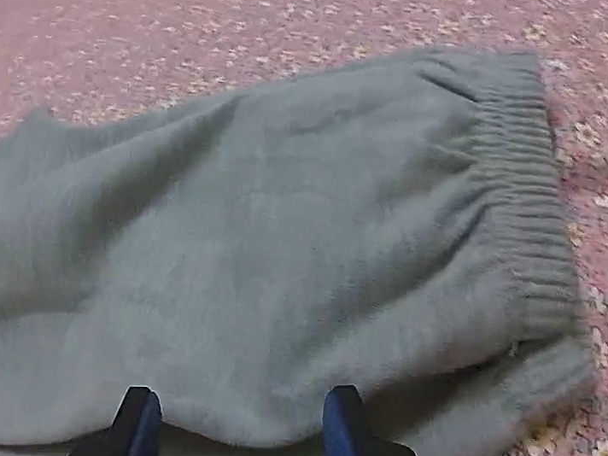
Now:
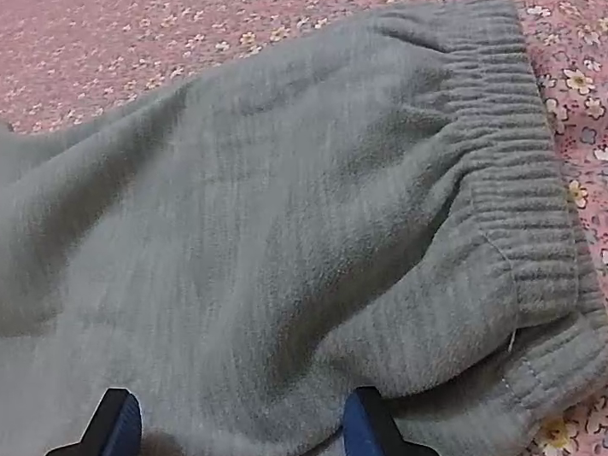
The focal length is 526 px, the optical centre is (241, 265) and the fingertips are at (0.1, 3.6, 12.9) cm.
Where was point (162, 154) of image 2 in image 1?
[209, 161]
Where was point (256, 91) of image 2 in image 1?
[304, 115]
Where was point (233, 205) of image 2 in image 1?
[277, 214]
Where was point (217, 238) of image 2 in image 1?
[259, 241]
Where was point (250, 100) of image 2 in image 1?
[298, 123]
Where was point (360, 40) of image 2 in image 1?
[404, 84]
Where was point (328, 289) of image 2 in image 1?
[359, 292]
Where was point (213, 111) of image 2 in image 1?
[261, 128]
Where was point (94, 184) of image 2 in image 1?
[142, 181]
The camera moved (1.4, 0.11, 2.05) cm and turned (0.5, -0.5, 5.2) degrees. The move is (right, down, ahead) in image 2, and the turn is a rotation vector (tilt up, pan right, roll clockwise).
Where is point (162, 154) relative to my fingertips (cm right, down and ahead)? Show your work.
Same point in image 1: (209, 161)
Lens distortion: small
Corrected for the turn = (209, 161) rotated by (-0.5, 0.5, -5.2) degrees = (205, 169)
Disparity in x = 205 - 162 = 43 px
Pixels from centre = 205 - 241 = -36 px
Depth = (focal length * move right - pixels from centre * move ahead) / disparity = (526 * 1.4 - (-36) * 2.05) / 43 = (736.4 - (-73.8)) / 43 = 810.2 / 43 = 18.8 cm
Right of the camera = (x - centre x) * depth / focal length = (162 - 241) * 18.8 / 526 = -2.8 cm
Down from the camera = (y - centre y) * depth / focal length = (154 - 265) * 18.8 / 526 = -4.0 cm
From the fingertips = (right, down, depth) - fingertips = (-2.8, -4.0, 18.8) - (0.1, 3.6, 12.9) = (-2.9, -7.6, 5.9) cm
If I closed now, would that point be between the fingertips? no
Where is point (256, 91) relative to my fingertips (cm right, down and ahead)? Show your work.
Same point in image 1: (304, 115)
Lens distortion: small
Corrected for the turn = (304, 115) rotated by (-0.5, 0.5, -5.2) degrees = (295, 115)
Disparity in x = 295 - 256 = 39 px
Pixels from centre = 295 - 241 = 54 px
Depth = (focal length * move right - pixels from centre * move ahead) / disparity = (526 * 1.4 - 54 * 2.05) / 39 = (736.4 - 110.7) / 39 = 625.7 / 39 = 16.0 cm
Right of the camera ≈ 0.5 cm
Down from the camera ≈ -5.5 cm
From the fingertips = (right, down, depth) - fingertips = (0.5, -5.5, 16.0) - (0.1, 3.6, 12.9) = (0.4, -9.1, 3.1) cm
If I closed now, would that point be between the fingertips? no
